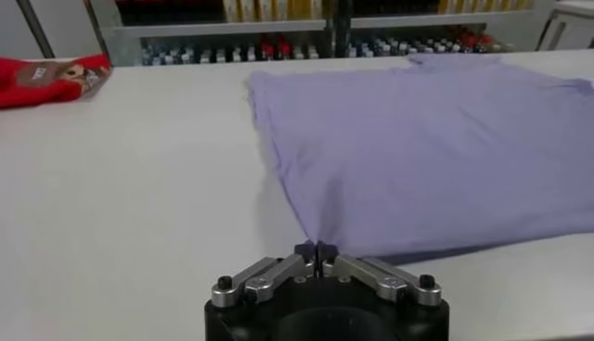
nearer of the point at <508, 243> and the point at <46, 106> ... The point at <508, 243>
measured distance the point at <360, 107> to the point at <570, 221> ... 28 cm
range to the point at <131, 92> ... 53 cm
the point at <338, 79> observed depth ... 54 cm
